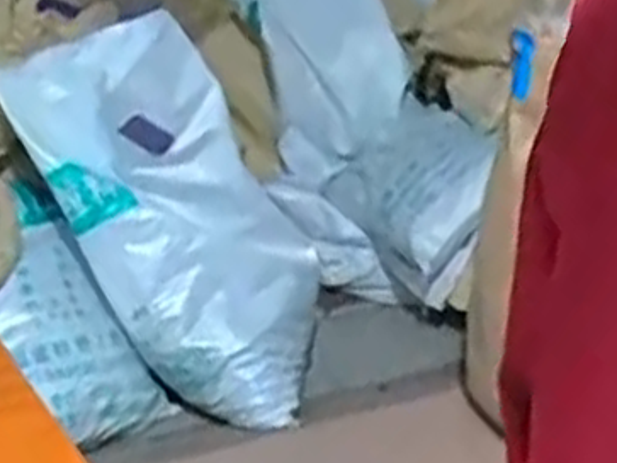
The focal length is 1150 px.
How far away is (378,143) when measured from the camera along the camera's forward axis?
2392mm

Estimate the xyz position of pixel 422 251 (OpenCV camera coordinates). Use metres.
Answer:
(0.211, 0.037, 2.157)

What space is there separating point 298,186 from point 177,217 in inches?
21.21

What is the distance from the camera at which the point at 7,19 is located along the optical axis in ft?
6.230

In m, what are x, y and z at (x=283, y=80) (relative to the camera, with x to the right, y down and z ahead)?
(-0.052, -0.306, 2.341)

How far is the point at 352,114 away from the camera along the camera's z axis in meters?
2.408

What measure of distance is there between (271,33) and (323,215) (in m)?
0.395

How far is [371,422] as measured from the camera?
5.944ft

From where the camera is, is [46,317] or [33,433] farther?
[46,317]

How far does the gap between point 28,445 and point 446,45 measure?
1876 mm

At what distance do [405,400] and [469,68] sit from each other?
2.688 ft

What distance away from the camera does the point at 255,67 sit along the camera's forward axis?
7.753 ft

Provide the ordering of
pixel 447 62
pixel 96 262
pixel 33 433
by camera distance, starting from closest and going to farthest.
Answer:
pixel 33 433, pixel 96 262, pixel 447 62

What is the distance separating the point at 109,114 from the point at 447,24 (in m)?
0.914

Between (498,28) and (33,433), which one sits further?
(498,28)

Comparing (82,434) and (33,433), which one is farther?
(82,434)

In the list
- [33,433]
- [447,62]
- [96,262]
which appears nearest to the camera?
[33,433]

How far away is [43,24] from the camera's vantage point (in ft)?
6.304

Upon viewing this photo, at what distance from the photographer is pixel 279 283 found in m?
1.947

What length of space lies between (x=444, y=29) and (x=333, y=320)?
646mm

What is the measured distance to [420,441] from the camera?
5.893 feet

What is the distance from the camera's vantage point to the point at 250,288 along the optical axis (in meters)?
1.915

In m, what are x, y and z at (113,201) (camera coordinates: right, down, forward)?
(-0.298, -0.046, 1.738)
